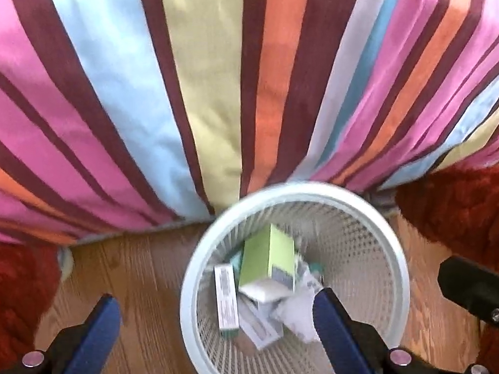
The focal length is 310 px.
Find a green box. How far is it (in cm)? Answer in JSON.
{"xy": [266, 259], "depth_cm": 38.7}
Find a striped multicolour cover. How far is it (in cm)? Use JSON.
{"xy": [166, 48], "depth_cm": 11.0}
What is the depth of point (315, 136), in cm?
19.4
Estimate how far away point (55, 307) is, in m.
0.497
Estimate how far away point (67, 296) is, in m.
0.501
